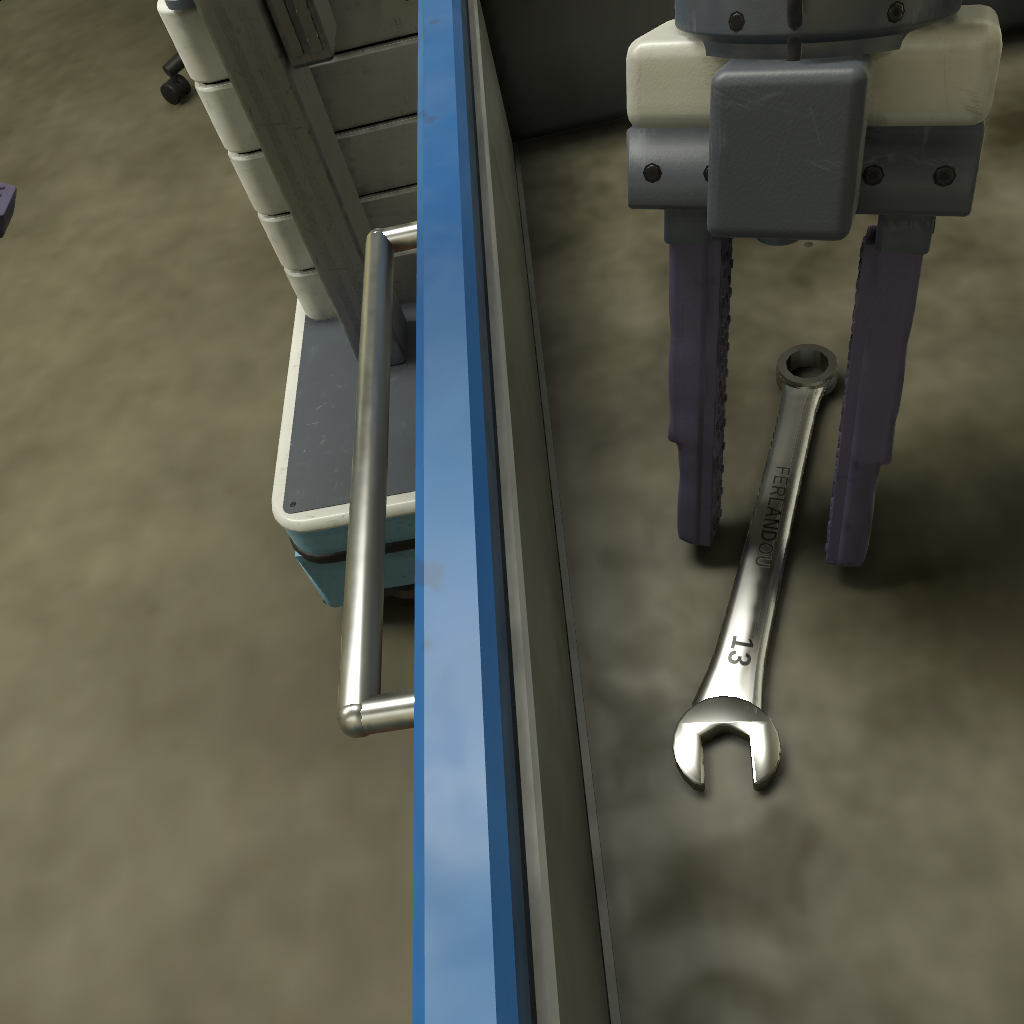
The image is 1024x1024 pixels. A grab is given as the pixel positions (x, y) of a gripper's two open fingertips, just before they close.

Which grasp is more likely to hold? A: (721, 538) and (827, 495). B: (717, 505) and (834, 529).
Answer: B

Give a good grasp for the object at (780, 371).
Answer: [[712, 534], [825, 553]]

